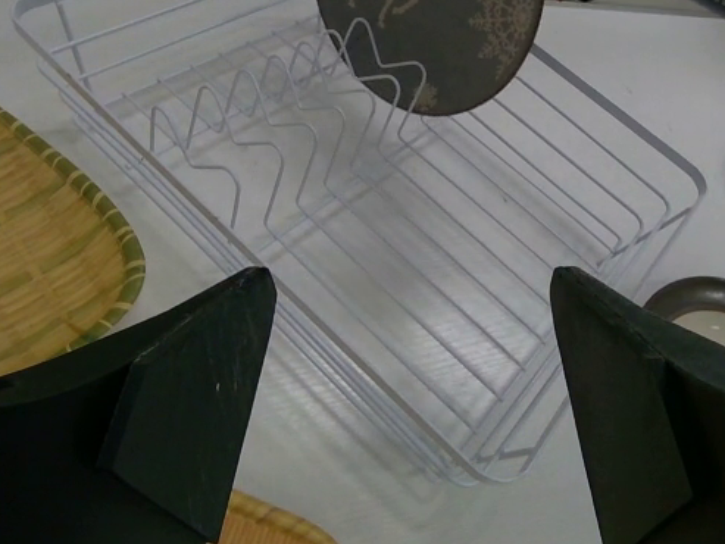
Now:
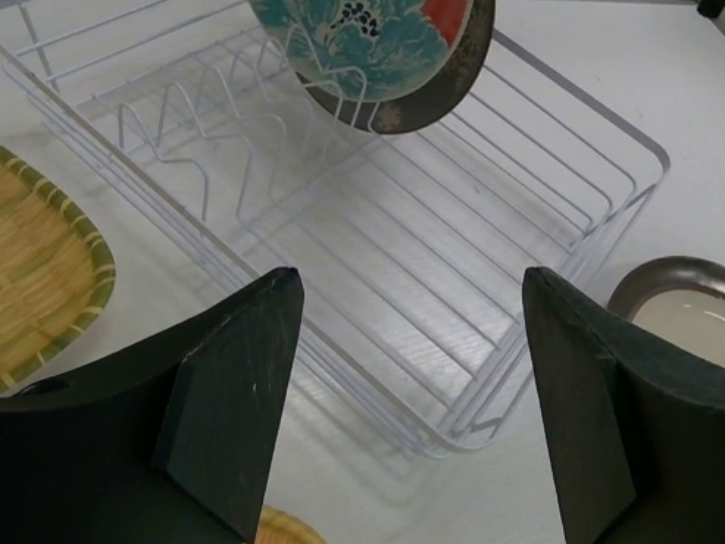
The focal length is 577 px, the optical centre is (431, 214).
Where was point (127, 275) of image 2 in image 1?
[152, 275]
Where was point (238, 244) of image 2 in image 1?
[264, 252]
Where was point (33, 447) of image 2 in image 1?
on the gripper
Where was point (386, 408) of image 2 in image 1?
[406, 423]
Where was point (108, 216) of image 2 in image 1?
[135, 216]
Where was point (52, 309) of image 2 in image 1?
[77, 308]
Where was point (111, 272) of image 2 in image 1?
[141, 268]
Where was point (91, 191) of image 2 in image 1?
[119, 192]
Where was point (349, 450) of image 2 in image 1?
[367, 465]
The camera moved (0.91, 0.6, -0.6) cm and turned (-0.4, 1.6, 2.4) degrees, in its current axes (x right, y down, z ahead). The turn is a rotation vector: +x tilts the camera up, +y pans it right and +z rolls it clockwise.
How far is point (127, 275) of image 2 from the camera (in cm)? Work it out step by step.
In image 1: (152, 275)
Lens distortion: small
Corrected for the turn = (152, 275) rotated by (0.4, -1.6, -2.4) degrees = (135, 284)
Disparity in y = 284 - 275 = 9 px, too small to triangulate
Estimated depth ~ 39.5 cm
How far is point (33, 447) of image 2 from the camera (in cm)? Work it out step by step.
In image 1: it moves with the camera, so can't triangulate
Estimated depth ~ 5.1 cm
